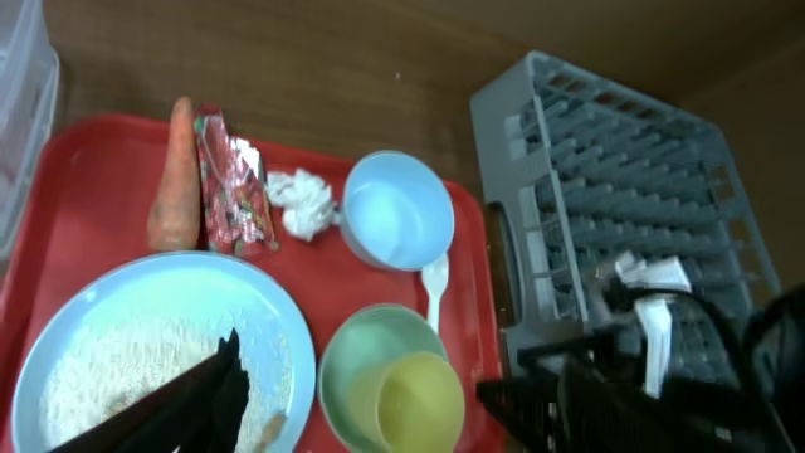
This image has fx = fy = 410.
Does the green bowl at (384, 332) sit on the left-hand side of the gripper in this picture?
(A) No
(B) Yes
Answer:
B
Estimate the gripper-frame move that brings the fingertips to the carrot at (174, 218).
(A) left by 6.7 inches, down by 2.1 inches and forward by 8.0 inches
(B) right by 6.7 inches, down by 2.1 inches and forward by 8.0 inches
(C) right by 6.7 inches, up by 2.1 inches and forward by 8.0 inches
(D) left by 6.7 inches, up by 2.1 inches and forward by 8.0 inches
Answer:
A
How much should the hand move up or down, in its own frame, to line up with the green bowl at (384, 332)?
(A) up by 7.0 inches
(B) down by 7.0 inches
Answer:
B
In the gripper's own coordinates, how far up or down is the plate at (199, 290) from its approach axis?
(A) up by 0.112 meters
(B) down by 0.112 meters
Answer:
B
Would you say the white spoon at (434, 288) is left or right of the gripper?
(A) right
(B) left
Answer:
A
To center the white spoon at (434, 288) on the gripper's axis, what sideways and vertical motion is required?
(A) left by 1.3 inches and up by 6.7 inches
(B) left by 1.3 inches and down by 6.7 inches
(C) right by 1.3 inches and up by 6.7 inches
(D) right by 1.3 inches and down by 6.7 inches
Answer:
D
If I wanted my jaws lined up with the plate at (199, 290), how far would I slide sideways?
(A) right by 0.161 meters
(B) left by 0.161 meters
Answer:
B
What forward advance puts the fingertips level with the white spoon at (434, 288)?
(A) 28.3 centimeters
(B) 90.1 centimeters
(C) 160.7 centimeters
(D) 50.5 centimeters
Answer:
A
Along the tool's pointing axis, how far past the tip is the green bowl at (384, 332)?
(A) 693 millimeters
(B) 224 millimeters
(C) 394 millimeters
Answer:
B
